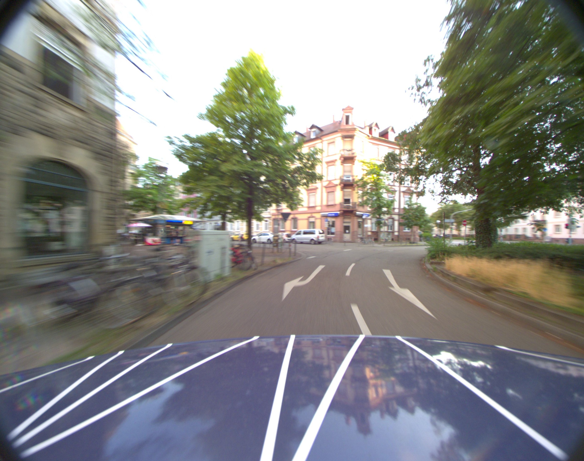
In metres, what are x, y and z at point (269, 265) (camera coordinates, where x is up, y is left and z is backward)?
(-1.54, 1.13, -9.67)

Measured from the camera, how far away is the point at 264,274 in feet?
26.4

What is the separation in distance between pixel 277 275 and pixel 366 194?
2180 cm

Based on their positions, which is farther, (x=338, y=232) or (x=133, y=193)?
(x=338, y=232)

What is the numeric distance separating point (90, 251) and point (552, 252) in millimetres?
18656

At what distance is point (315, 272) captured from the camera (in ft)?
27.9

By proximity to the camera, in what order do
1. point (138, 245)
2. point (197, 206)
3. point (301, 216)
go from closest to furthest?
point (197, 206)
point (138, 245)
point (301, 216)

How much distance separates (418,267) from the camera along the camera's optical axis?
9898 millimetres

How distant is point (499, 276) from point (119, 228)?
42.5 feet

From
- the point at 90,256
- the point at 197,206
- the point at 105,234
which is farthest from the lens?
the point at 197,206

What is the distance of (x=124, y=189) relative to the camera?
8310 mm

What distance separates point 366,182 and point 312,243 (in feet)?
33.0

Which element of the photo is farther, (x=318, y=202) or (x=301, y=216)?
(x=301, y=216)

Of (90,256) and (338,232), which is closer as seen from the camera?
(90,256)

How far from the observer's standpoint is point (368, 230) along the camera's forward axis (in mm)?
30745

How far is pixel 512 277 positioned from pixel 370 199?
20962 mm

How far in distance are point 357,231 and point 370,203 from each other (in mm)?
5321

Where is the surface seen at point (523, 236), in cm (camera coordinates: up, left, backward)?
(-71, -5193, -4633)

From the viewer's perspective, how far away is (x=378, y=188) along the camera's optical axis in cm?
2522

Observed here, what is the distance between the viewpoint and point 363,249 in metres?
19.5

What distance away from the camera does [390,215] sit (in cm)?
3241

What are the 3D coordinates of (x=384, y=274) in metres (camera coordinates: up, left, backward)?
(-1.67, -3.63, -8.16)

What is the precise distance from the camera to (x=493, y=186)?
6.56 metres
